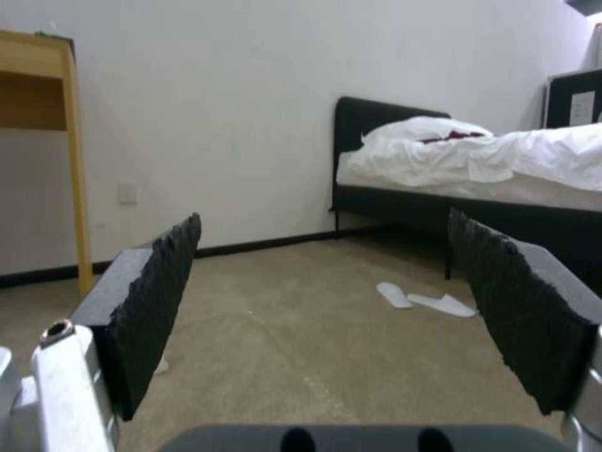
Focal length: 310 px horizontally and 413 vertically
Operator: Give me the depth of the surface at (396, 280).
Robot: 5.2 feet
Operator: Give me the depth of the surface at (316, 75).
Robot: 7.4 feet
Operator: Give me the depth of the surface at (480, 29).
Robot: 10.4 feet
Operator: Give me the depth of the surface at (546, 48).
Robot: 12.8 feet
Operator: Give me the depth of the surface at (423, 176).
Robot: 5.6 feet
